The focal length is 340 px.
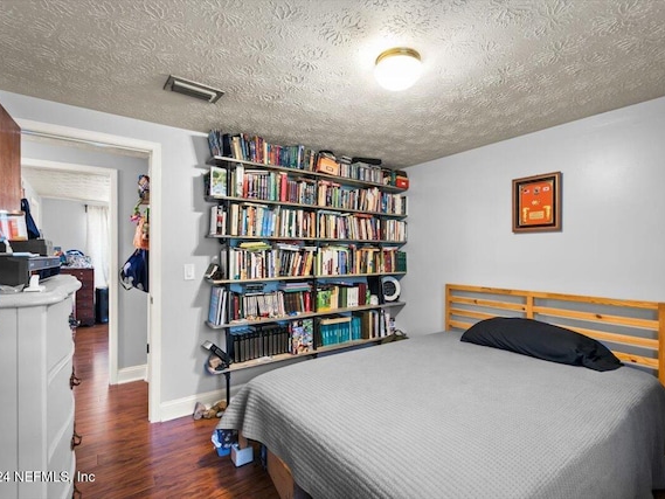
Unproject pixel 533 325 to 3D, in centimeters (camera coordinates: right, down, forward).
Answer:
(148, 56, 244)

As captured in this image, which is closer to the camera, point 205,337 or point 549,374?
point 549,374

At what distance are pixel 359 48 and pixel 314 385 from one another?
1.73 m

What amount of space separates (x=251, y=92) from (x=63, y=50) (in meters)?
0.92

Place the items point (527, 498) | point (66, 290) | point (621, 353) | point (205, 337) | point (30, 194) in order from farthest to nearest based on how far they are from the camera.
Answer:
point (30, 194)
point (205, 337)
point (621, 353)
point (66, 290)
point (527, 498)

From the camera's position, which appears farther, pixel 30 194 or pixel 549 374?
pixel 30 194

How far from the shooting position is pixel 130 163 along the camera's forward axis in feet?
11.5

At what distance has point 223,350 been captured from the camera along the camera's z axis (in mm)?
2910

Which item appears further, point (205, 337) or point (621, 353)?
point (205, 337)

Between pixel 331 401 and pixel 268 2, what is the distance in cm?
176

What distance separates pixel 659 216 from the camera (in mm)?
2134

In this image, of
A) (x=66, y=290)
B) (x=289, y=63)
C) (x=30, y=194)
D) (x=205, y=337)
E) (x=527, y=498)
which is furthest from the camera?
(x=30, y=194)

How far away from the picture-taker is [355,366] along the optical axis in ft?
6.90

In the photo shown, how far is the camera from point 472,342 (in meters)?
2.68

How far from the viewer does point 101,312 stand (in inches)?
253

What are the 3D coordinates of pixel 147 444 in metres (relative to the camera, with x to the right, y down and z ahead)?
(-1.26, 1.34, 2.33)

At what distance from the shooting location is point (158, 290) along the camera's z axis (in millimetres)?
2660

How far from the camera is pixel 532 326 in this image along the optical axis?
243 centimetres

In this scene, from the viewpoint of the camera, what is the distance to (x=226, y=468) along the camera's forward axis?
2.06 meters

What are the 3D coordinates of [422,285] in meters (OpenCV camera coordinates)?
(0.99, 0.40, 3.67)

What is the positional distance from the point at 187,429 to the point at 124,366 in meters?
1.43

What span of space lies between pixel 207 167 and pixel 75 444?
2.05 metres

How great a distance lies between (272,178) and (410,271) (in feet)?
6.19
